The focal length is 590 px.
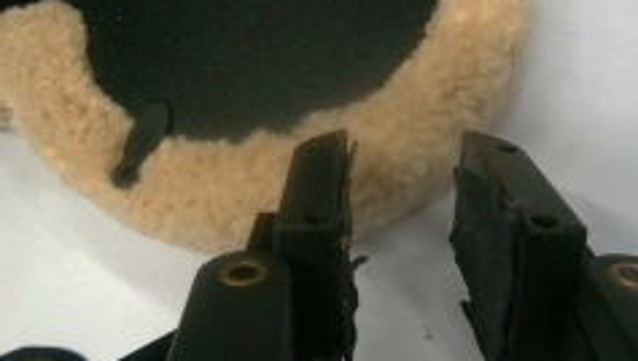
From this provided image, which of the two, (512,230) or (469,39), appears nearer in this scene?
(512,230)

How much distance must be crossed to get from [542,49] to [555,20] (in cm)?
1.0

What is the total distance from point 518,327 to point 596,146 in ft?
0.247

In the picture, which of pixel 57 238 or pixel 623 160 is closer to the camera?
pixel 623 160

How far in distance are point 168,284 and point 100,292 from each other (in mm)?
17

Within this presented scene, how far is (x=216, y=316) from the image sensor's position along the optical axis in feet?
0.210

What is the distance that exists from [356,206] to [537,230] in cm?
3.6

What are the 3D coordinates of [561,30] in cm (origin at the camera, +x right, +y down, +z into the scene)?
(6.3, -3.9, 14.8)

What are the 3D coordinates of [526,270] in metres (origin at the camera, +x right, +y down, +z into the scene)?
(0.026, 0.011, 0.072)

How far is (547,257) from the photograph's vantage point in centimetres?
7.0

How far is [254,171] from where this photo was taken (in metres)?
0.100

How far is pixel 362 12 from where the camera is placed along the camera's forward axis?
0.115 meters

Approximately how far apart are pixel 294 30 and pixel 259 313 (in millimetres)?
70

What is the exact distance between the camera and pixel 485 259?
0.083 meters

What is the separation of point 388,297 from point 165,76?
0.067m

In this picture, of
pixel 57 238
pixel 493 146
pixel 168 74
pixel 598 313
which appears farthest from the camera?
pixel 57 238

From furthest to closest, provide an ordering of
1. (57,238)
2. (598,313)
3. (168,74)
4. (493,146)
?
(57,238) > (168,74) > (493,146) > (598,313)

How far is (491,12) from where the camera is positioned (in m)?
0.103

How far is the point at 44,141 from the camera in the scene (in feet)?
0.375

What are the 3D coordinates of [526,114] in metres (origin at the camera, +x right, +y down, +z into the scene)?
(0.051, -0.016, 0.141)

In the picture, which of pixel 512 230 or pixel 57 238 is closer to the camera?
pixel 512 230

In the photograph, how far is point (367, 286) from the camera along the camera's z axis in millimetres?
131

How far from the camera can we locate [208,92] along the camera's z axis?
114 millimetres
